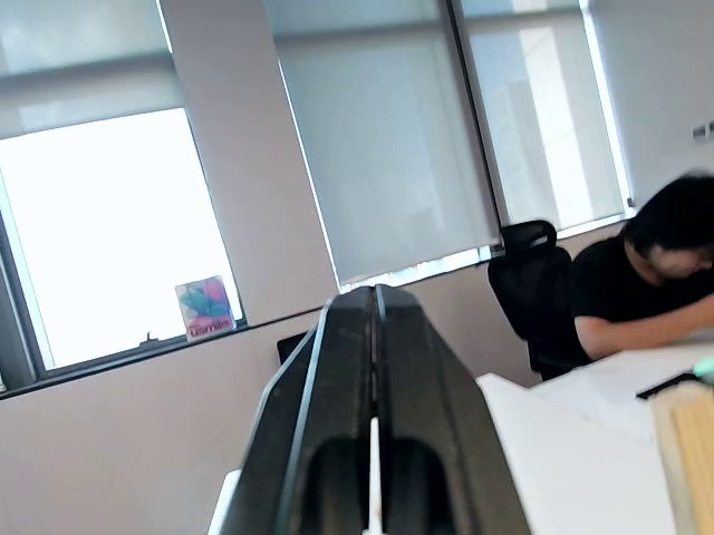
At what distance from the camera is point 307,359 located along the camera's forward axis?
0.064 metres

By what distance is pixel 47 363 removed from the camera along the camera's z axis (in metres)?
1.485

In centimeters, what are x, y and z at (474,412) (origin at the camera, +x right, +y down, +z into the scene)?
(2.0, 2.3, 5.9)

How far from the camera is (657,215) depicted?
86.8 cm

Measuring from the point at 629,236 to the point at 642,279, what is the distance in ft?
0.408

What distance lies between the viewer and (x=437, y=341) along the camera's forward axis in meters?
0.067

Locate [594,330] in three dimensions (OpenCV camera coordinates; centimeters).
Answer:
(63.8, 13.1, 93.4)

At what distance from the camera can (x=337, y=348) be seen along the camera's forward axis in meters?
0.066

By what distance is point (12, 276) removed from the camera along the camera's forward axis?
1.434 m

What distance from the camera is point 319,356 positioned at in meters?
0.065

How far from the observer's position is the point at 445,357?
2.52 inches

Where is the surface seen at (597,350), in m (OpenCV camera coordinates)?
(0.636, 0.183, 0.917)

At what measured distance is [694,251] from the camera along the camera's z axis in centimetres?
82.4
